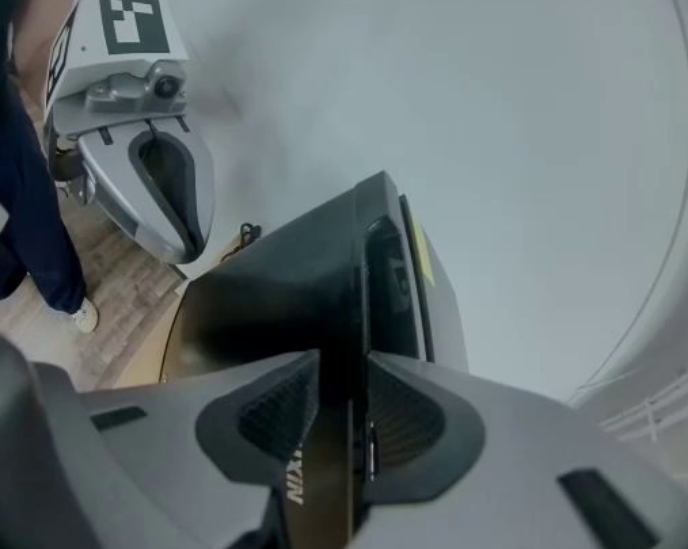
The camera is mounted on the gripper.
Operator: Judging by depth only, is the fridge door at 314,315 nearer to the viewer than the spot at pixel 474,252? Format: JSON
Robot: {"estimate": true}
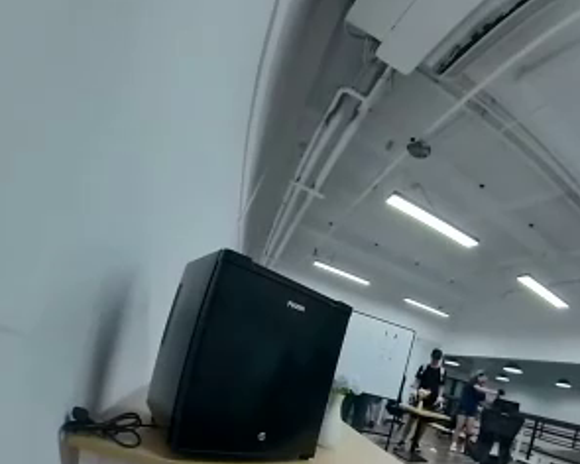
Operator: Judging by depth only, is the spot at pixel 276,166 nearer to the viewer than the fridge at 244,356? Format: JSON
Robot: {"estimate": false}
